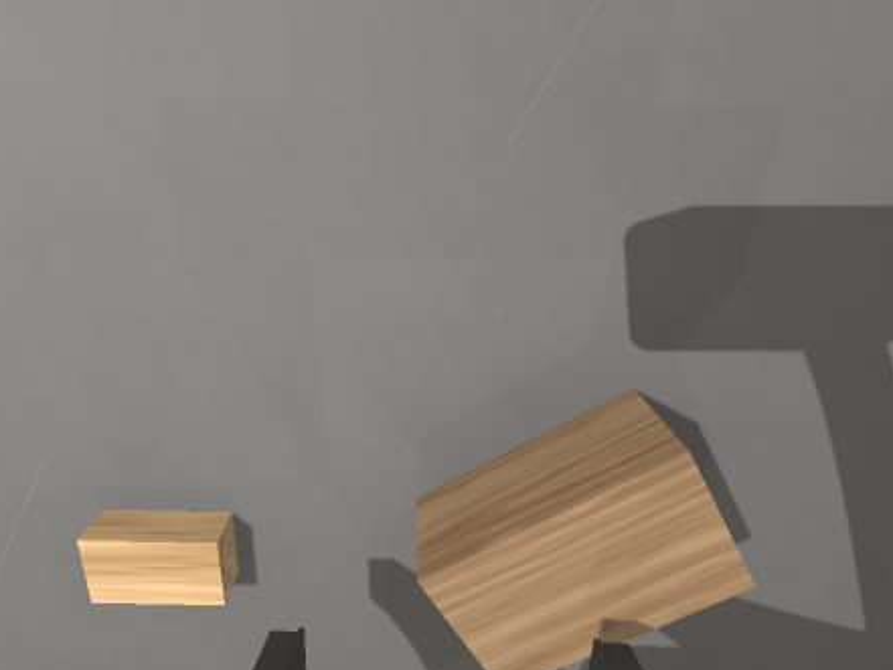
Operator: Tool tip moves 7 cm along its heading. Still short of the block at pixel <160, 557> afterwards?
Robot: No
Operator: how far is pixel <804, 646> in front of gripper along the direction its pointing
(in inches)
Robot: 1.9 in.
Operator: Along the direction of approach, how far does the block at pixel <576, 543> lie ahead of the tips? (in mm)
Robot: 9 mm more.
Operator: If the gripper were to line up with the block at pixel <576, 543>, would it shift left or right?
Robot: My answer: right.
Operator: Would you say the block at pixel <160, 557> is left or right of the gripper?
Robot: Left, judging by the image.
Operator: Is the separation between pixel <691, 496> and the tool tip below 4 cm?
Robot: No
